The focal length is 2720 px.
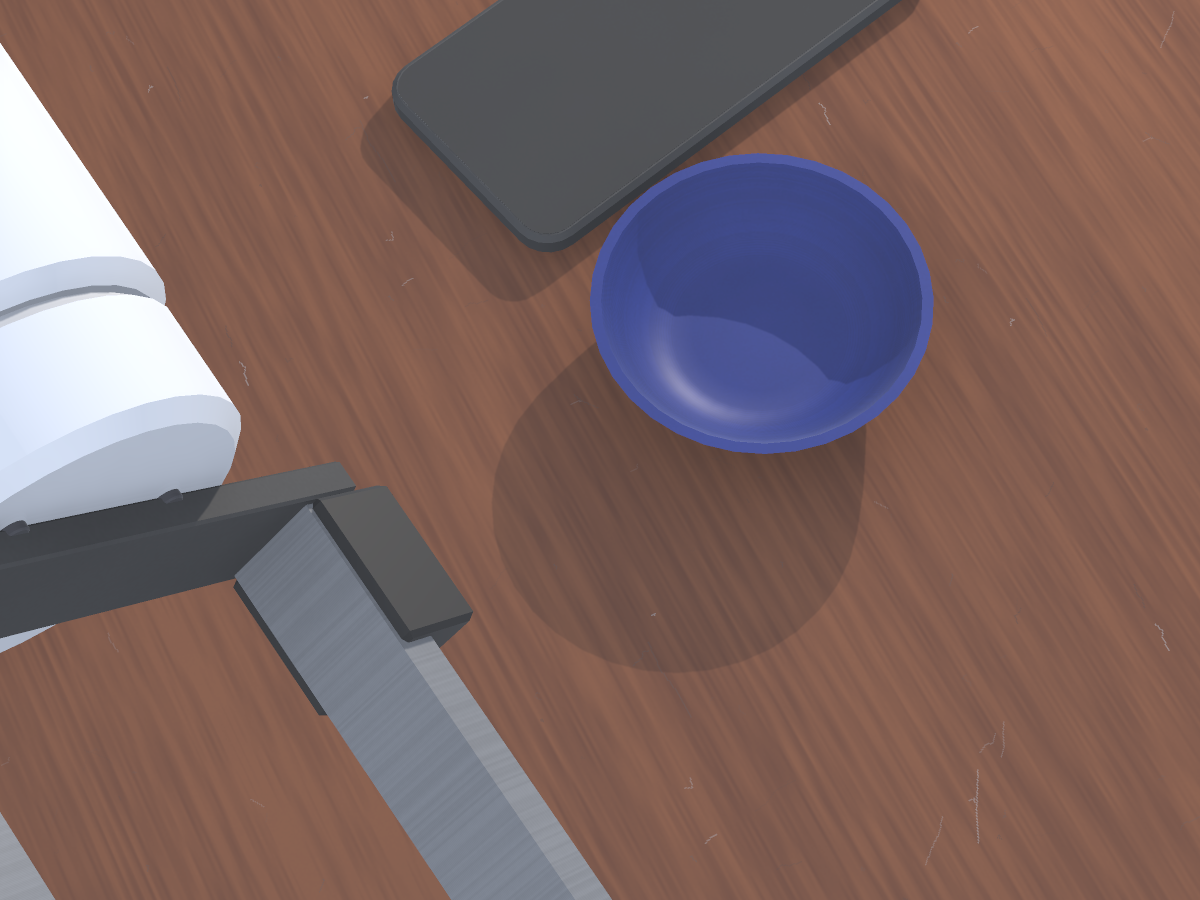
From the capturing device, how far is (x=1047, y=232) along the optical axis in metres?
0.75

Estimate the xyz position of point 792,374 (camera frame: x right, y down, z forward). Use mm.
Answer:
(52, -20, 732)

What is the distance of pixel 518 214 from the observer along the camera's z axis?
2.464 ft

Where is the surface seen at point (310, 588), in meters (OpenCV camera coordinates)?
(-0.047, 0.022, 0.440)

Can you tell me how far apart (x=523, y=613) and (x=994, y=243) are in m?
0.17

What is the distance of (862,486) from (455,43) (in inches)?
6.96

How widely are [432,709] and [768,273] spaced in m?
0.34

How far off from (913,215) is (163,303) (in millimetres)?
373

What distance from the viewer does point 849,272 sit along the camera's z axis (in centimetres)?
74.2

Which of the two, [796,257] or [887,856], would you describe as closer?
[887,856]

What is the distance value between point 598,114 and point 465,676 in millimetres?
169

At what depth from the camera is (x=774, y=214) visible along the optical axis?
0.75 m

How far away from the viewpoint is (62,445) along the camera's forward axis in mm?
374

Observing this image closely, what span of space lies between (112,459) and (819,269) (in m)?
0.39

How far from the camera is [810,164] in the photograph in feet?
2.43

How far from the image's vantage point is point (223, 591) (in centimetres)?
71.3

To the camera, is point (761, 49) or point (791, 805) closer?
point (791, 805)

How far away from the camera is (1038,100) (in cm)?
77.3

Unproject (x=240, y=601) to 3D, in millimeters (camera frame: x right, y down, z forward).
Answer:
(-94, 40, 711)

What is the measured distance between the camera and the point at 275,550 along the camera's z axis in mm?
442

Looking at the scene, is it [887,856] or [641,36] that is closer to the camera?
[887,856]
